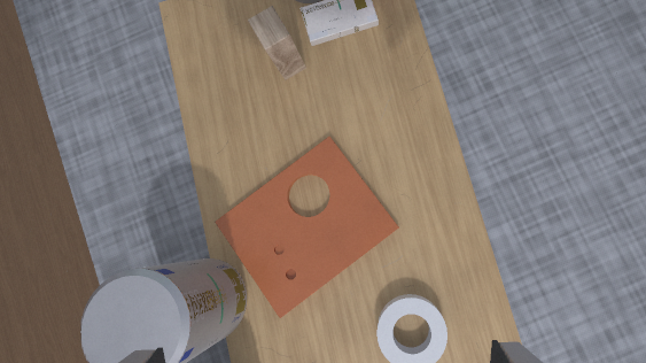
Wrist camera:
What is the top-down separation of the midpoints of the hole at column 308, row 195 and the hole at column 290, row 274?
Roughly 7.2 cm.
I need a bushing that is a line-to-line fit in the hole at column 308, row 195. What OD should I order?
Roughly 4.0 cm.
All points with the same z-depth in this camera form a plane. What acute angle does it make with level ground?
Roughly 12°.
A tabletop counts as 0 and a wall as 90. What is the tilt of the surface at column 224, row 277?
Roughly 90°.
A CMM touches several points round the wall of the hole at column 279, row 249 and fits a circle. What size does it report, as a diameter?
Roughly 0.9 cm.
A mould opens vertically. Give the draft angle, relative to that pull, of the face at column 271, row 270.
Roughly 90°.
